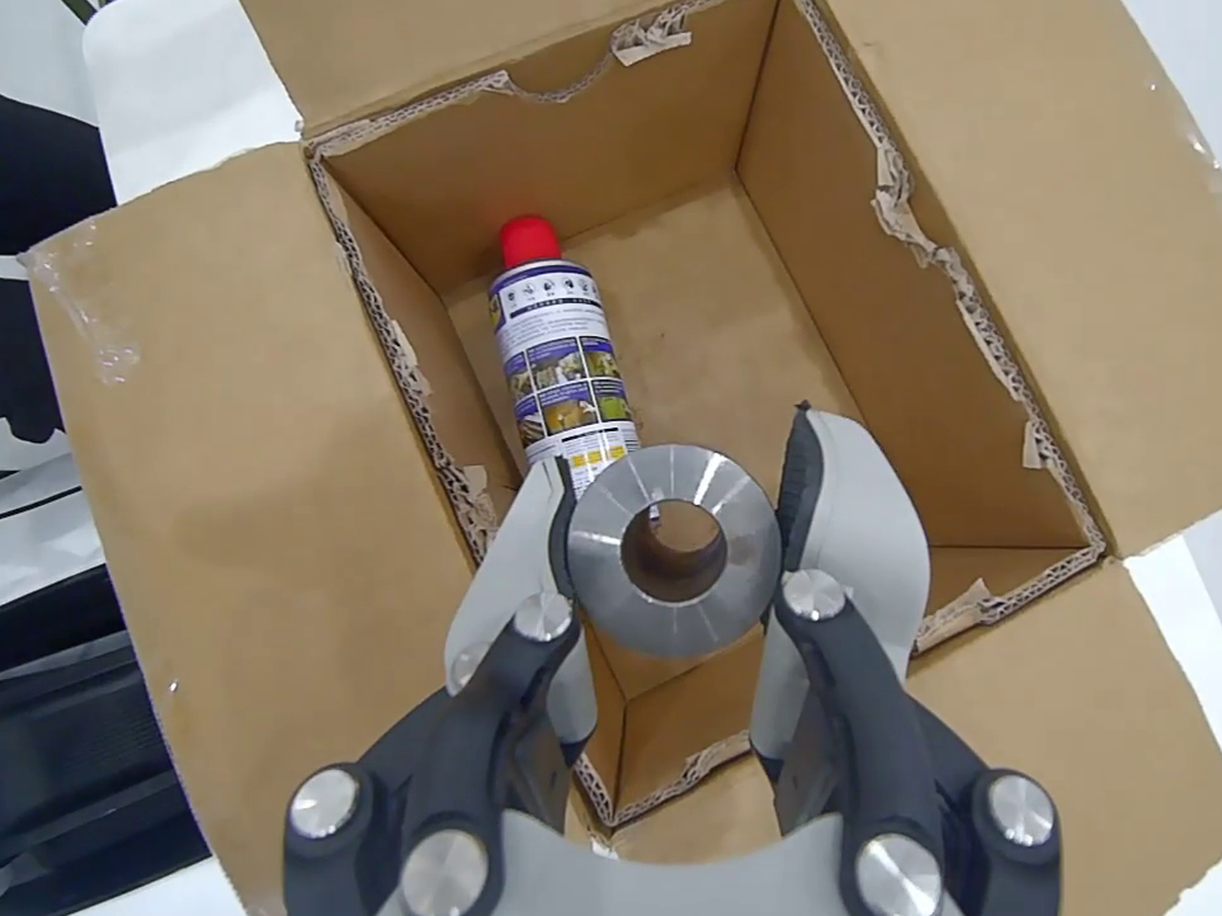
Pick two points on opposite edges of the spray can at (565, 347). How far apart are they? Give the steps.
Real size ≈ 6.1 cm
Endpoints: (501, 365), (609, 336)
Size in pixels = √((609 - 501)² + (365 - 336)²) = 112 px
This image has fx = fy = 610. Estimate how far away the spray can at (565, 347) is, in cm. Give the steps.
Distance = focal length × real size / size in pixels = 610 × 6.1 / 112 = 33.2 cm
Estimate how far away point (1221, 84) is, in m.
1.235
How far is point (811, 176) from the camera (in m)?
0.324
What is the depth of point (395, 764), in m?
0.079
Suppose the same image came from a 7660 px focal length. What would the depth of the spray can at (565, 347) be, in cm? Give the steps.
Distance = focal length × real size / size in pixels = 7660 × 6.1 / 112 = 417.2 cm
